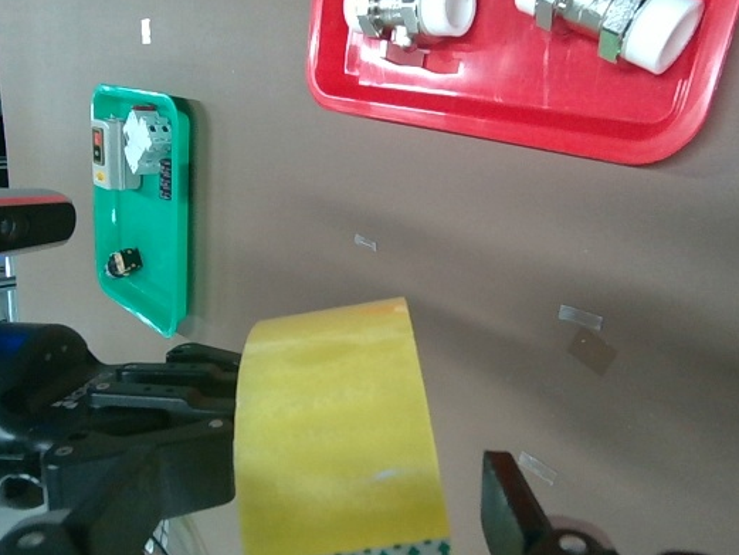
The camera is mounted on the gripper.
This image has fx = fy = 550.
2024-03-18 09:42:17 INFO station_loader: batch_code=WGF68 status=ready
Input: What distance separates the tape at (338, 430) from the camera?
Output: 15.8 centimeters
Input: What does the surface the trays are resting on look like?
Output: It is a plain brownish-grey surface with a few small strips of clear tape stuck to it.
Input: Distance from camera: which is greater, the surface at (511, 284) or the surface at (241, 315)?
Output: the surface at (241, 315)
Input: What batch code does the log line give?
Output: WGF68
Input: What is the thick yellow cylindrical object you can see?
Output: It is a roll of yellow packing tape.
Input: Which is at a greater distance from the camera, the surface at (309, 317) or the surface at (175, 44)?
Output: the surface at (175, 44)
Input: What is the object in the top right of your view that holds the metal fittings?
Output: A red plastic tray.
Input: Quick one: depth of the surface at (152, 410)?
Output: 21.3 centimeters
